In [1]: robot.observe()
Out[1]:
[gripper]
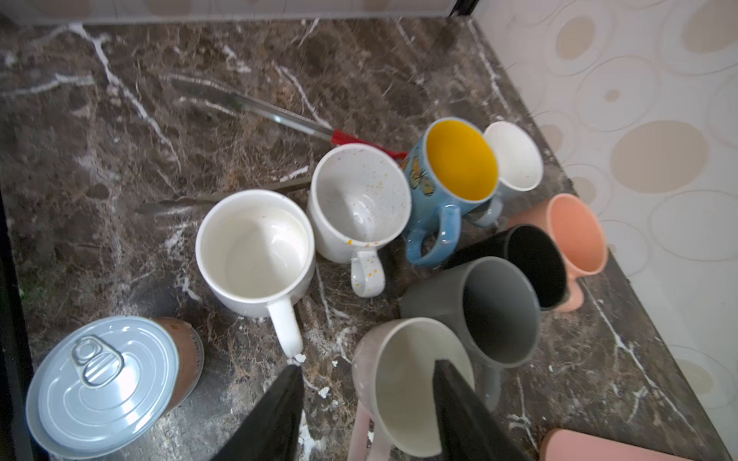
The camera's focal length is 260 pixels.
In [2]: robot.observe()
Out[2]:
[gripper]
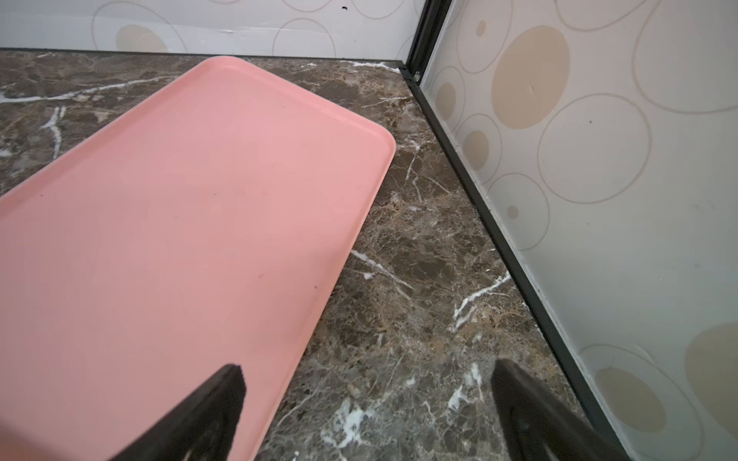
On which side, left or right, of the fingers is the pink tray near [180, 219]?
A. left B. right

A.

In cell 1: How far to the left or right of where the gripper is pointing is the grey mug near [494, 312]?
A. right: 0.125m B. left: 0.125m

A.

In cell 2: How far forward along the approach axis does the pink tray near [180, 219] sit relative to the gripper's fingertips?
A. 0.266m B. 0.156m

B.

